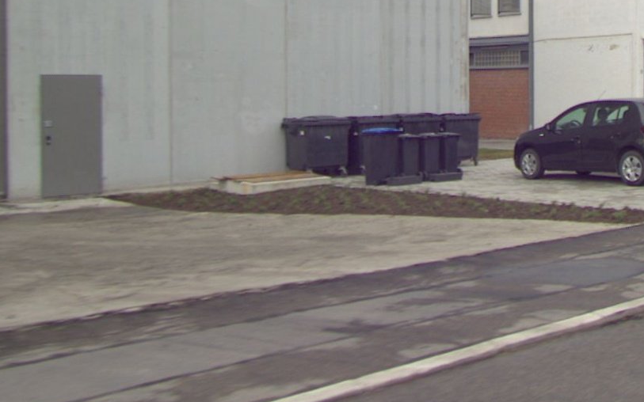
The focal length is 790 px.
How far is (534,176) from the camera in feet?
49.7

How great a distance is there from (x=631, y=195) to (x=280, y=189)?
687cm

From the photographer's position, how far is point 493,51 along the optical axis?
108 feet

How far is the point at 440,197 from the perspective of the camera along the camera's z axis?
12118 millimetres

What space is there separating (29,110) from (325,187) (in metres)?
5.42

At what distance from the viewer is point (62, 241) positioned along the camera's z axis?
11.1 meters

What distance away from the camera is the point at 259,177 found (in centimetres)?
1596

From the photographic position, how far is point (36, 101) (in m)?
15.1

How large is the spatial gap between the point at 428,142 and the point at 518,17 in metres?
17.8

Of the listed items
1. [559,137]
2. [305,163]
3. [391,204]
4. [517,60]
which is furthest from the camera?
[517,60]

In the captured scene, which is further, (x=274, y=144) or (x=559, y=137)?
(x=274, y=144)

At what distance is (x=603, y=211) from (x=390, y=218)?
2789mm

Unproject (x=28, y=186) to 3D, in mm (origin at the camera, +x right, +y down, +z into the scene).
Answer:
(-5127, -314, 15202)

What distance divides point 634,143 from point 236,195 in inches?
289

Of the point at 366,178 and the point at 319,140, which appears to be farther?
the point at 319,140

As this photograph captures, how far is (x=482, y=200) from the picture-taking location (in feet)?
36.6

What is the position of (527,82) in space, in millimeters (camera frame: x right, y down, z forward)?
(8455, -4592, 31318)

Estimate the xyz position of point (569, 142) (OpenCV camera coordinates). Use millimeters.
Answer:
(4626, -992, 14185)

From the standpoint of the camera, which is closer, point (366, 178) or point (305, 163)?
point (366, 178)

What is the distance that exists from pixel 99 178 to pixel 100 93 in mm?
1533

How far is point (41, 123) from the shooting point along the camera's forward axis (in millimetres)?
15157

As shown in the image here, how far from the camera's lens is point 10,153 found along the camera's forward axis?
1496cm

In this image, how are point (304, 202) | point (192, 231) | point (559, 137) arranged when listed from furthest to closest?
point (559, 137) → point (304, 202) → point (192, 231)
